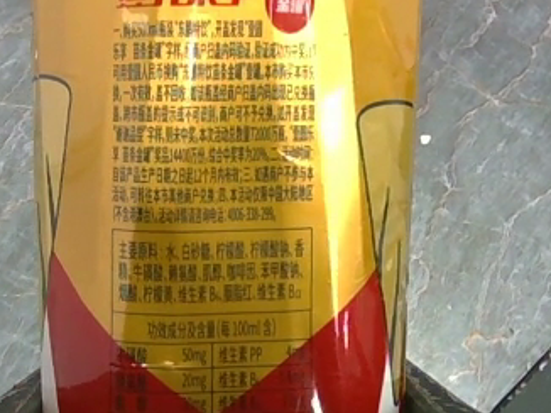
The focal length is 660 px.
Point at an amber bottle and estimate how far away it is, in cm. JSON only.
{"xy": [222, 217], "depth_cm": 9.3}
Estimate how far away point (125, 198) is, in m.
0.092
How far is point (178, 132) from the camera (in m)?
0.091
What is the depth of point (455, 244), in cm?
42.1
